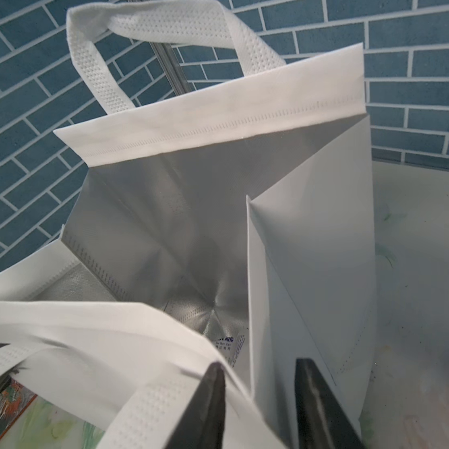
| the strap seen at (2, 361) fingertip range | 17.8cm |
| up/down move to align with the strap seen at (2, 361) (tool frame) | 6.3cm down |
